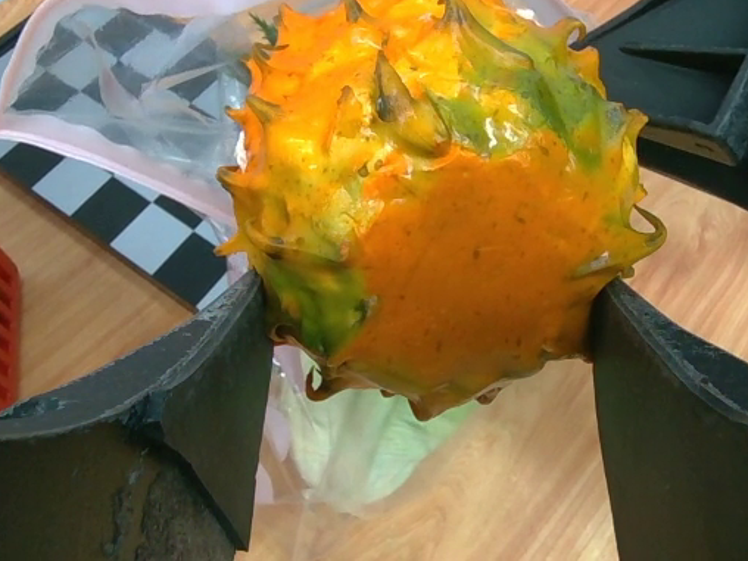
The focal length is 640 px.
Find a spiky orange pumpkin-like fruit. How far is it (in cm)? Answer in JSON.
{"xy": [443, 178], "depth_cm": 10.8}
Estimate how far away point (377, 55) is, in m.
0.114
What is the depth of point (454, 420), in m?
0.374
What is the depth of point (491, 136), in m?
0.111
